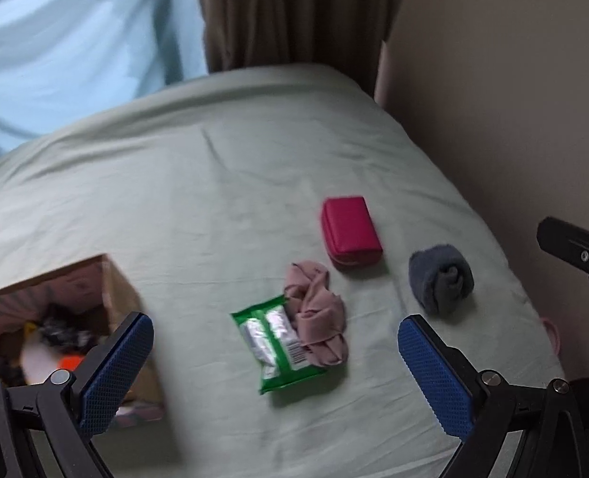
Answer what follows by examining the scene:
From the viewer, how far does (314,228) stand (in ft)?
1.353

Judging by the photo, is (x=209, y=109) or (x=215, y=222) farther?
(x=209, y=109)

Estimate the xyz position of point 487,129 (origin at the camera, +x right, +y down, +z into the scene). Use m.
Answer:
(0.415, -0.229, 0.492)

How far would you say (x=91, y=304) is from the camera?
0.304 meters

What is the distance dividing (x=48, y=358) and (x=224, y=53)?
2.393 feet

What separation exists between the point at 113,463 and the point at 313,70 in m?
0.882

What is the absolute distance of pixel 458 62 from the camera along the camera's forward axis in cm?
49.1

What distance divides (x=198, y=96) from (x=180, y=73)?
0.327m

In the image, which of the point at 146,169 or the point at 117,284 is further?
the point at 146,169

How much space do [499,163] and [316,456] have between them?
610mm

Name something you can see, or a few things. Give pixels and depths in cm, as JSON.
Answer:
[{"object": "magenta pouch", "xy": [351, 232], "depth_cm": 36.5}, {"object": "green wipes packet", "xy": [277, 350], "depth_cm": 26.8}, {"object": "rolled grey sock", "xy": [441, 284], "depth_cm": 30.0}, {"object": "pale green bed sheet", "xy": [191, 189], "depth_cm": 45.2}, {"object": "cardboard box", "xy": [125, 303], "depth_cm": 27.2}, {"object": "crumpled pink cloth", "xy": [315, 312], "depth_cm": 30.8}]

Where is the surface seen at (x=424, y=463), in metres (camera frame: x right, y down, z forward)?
(0.145, 0.240, 0.222)

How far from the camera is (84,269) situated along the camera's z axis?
26.8 cm

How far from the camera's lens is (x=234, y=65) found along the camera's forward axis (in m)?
0.645

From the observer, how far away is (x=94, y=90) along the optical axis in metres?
0.670

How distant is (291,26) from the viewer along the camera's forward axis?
2.109 feet

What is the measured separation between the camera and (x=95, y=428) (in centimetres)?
5.8

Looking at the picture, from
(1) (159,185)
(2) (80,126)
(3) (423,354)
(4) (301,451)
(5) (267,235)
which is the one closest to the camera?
(3) (423,354)
